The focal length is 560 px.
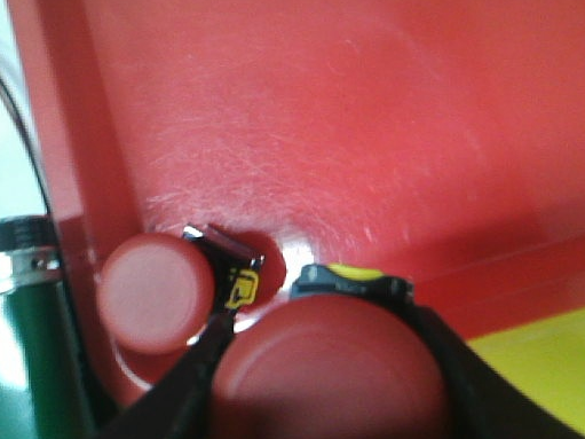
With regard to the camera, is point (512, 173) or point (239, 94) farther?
point (239, 94)

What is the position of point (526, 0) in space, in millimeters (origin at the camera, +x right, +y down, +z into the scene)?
(108, -101, 254)

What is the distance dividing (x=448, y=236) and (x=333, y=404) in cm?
18.1

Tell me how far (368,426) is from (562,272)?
170 millimetres

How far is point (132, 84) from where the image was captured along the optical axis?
0.28 m

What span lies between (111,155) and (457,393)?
0.22m

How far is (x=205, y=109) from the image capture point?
0.27 m

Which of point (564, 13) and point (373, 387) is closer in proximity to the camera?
point (373, 387)

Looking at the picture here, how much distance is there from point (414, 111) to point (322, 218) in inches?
2.56

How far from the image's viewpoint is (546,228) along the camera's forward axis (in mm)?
244

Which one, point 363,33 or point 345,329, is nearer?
point 345,329

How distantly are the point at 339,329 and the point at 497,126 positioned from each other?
0.20 m

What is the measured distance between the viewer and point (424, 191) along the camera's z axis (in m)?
0.25

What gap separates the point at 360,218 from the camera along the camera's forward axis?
25.5 centimetres

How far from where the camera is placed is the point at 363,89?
0.26 meters

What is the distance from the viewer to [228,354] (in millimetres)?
91

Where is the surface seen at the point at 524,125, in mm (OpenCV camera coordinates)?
(104, -42, 249)

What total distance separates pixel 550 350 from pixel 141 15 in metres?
0.24

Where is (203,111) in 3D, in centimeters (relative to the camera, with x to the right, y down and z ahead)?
(-4.3, -5.2, 27.0)

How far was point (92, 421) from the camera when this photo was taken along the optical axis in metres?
0.21

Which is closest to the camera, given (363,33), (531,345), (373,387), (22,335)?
(373,387)

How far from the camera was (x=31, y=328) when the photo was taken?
205 millimetres

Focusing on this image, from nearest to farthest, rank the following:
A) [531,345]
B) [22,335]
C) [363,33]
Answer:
[22,335]
[531,345]
[363,33]
